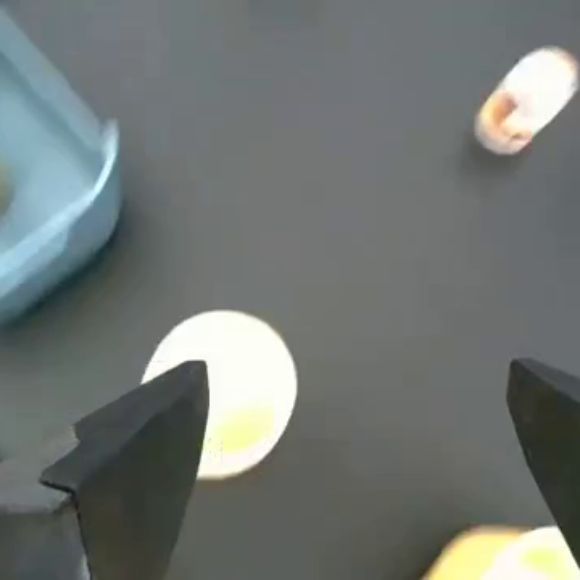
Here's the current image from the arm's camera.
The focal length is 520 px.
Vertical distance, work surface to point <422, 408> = 0 cm
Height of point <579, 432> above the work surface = 25 cm
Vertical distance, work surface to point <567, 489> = 25 cm
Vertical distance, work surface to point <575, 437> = 25 cm
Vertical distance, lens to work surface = 33 cm
